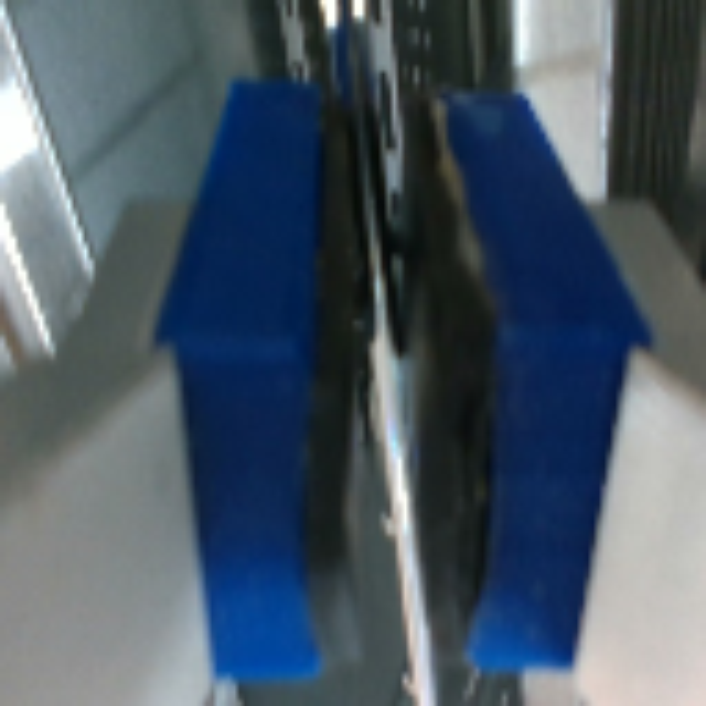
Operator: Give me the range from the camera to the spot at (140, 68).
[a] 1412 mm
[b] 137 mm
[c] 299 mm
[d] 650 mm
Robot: [b]
